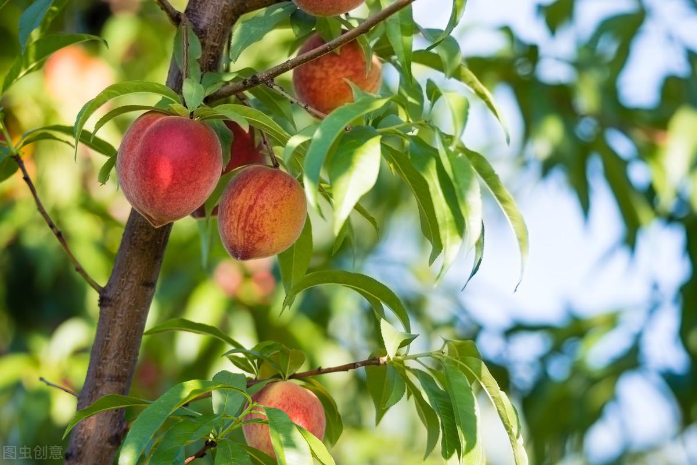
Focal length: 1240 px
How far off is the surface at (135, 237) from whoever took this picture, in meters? 0.841 meters.
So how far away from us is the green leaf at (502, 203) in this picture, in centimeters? 74.2 centimeters.
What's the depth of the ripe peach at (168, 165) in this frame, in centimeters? 76.3 centimeters.
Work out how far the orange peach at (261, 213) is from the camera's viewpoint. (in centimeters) 78.8 centimeters.
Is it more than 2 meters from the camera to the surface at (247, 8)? No.
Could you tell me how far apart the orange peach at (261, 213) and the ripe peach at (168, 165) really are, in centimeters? 6.7 centimeters.
